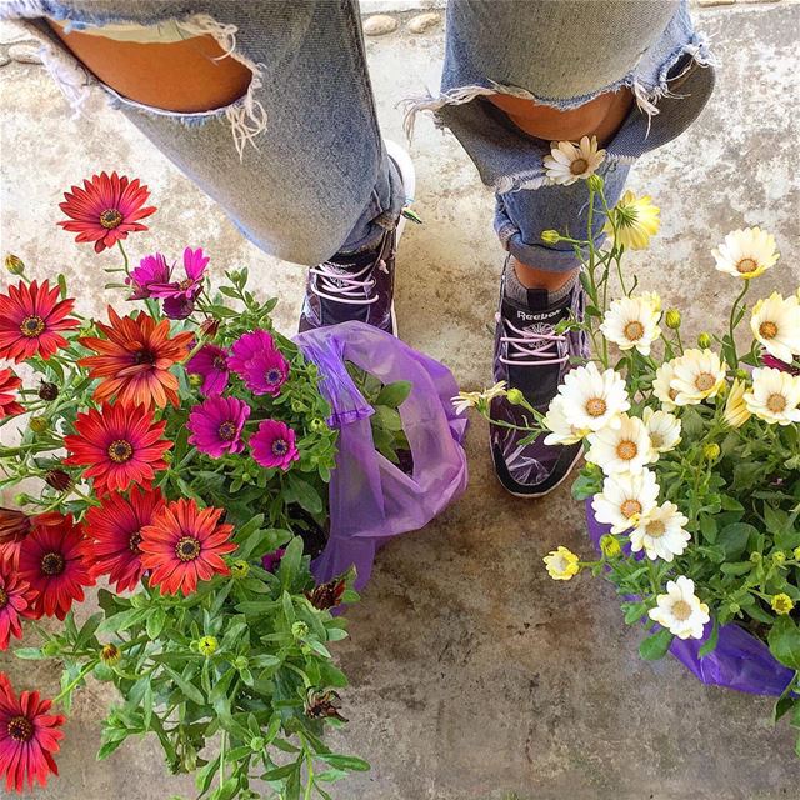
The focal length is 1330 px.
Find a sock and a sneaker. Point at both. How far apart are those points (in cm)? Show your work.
Sock: pixel (521, 290), depth ≈ 129.9 cm
Sneaker: pixel (538, 384), depth ≈ 133.2 cm
Gap across the image ≈ 9.3 cm
Depth gap = 133.2 - 129.9 = 3.3 cm
Distance = √(gap across the image² + depth gap²) = √(9.3² + 3.3²) = 9.9 cm
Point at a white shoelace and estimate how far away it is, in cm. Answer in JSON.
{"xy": [531, 348], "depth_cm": 132.0}
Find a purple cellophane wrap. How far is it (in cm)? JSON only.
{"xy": [358, 460], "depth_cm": 115.2}
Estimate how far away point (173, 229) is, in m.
1.506
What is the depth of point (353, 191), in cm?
106.4
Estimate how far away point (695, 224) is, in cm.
143.0
